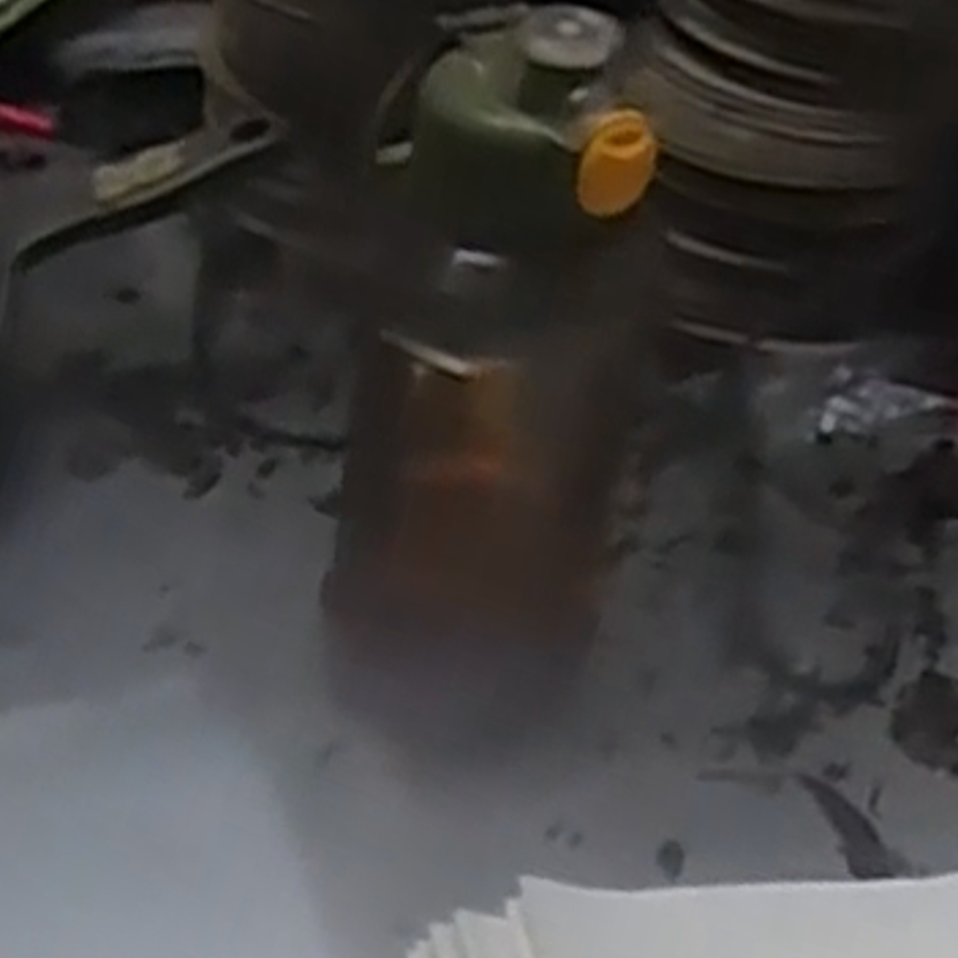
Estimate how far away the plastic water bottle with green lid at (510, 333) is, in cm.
55.8
